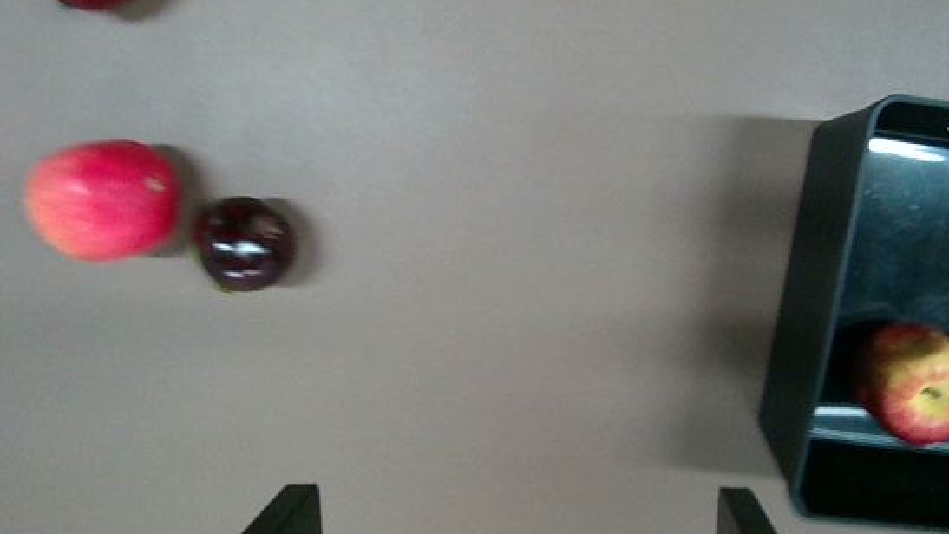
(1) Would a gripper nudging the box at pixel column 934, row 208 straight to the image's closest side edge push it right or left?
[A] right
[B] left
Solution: [A] right
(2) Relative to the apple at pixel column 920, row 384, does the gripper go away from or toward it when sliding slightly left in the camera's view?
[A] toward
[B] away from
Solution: [B] away from
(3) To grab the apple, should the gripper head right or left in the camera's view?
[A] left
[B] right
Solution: [B] right
